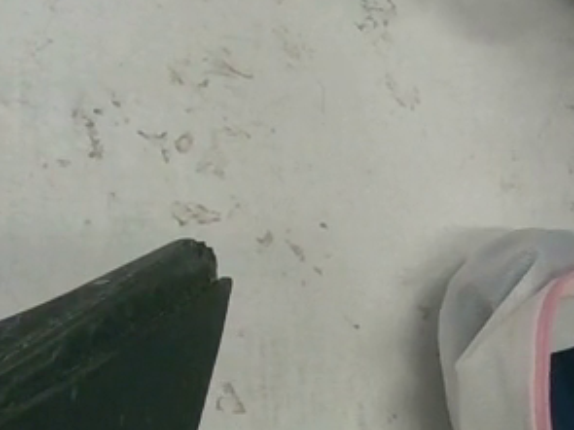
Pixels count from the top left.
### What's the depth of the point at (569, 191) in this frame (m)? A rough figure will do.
0.52 m.

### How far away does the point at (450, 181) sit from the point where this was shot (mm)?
Around 470 mm.

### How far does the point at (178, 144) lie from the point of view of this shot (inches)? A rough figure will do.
Its depth is about 15 in.

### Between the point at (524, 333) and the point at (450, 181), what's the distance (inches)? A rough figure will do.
They're about 6 in apart.

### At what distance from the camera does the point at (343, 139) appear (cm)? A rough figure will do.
Maybe 44 cm.

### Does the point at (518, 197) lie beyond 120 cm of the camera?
No.

